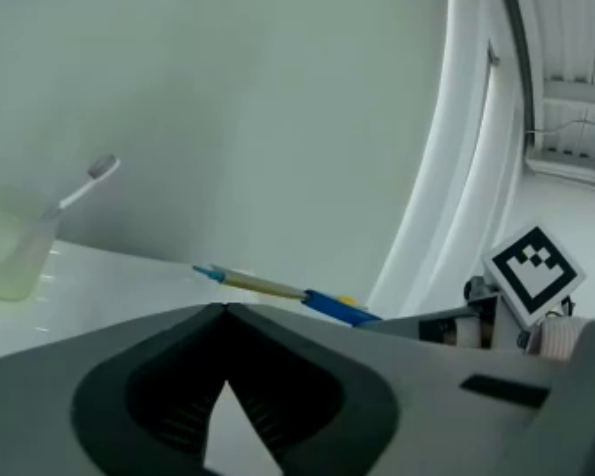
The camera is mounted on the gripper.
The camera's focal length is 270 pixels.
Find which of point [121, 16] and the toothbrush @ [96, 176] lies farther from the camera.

point [121, 16]

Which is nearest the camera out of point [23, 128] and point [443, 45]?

point [23, 128]

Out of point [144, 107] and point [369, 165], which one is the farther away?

point [369, 165]

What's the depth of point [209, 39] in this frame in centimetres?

37.1

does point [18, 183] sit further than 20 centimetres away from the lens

Yes

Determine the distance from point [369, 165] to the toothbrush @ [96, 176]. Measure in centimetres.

76.0

